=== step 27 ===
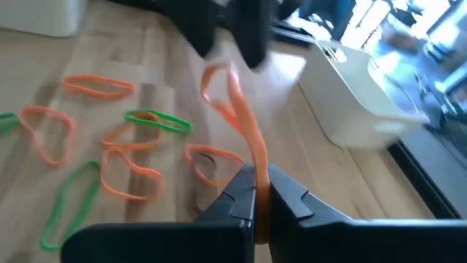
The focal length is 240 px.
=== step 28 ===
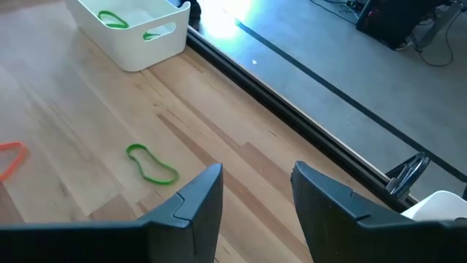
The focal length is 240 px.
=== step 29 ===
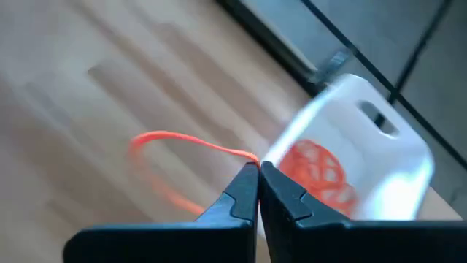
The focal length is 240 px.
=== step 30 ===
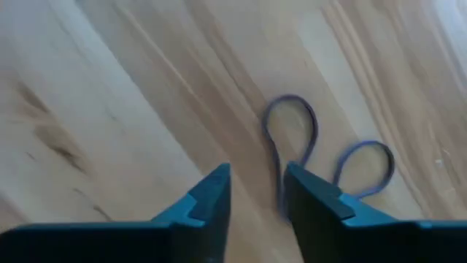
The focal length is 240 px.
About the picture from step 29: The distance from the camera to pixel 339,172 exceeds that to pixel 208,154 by four centimetres.
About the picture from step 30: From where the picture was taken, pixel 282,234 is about fourteen centimetres away.
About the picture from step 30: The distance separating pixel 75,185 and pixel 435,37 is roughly twenty-two centimetres.
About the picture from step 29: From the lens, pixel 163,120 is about twenty-five centimetres away.
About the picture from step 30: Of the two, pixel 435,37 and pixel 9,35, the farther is pixel 435,37.
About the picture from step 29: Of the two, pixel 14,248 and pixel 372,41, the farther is pixel 372,41.
